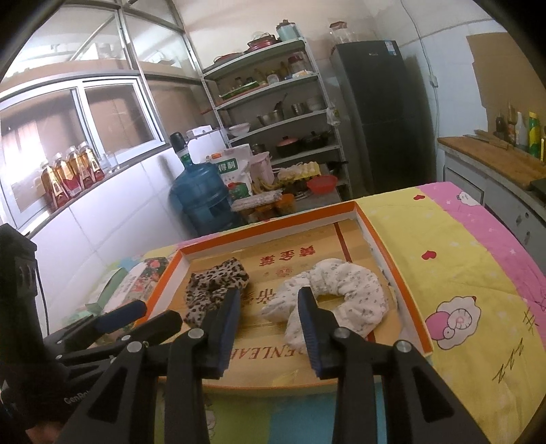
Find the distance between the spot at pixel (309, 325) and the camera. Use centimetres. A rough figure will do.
9 cm.

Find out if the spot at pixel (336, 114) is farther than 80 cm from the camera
Yes.

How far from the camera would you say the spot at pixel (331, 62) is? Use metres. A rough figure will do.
1.42 m.

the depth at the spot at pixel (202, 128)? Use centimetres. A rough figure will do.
143 cm.

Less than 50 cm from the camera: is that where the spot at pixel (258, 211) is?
No.

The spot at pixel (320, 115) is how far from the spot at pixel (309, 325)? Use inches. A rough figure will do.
85 in.

